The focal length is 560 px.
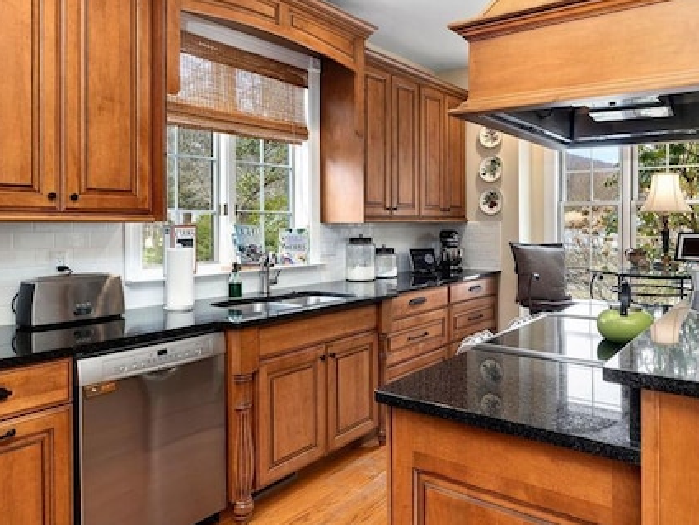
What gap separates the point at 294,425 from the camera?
2836 mm

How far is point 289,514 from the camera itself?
2.72m

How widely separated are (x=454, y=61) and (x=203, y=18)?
104 inches

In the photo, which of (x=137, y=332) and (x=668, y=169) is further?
(x=668, y=169)

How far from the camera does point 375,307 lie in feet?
10.9

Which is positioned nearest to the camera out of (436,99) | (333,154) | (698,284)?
(698,284)

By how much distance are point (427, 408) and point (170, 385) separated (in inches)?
53.5

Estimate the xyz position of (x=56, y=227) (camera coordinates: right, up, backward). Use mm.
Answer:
(-1255, 160, -2593)

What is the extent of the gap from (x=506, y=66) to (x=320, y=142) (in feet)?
7.74

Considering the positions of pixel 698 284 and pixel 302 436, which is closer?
pixel 698 284

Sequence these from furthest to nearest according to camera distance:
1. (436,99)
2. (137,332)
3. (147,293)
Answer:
1. (436,99)
2. (147,293)
3. (137,332)

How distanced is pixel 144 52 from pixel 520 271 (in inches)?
113

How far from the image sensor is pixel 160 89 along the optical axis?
2.52m

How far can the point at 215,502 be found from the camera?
2564 mm

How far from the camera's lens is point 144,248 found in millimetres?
2879

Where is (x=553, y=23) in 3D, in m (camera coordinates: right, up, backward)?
(0.55, 0.65, -1.45)

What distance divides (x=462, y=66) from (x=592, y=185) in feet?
5.20

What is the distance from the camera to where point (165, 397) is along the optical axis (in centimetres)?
233

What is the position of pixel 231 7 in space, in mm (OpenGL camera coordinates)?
(-556, 1219, -2702)

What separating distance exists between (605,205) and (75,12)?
3.85m

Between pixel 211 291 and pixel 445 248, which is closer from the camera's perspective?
pixel 211 291

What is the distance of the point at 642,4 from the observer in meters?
1.28

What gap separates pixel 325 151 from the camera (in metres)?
3.80
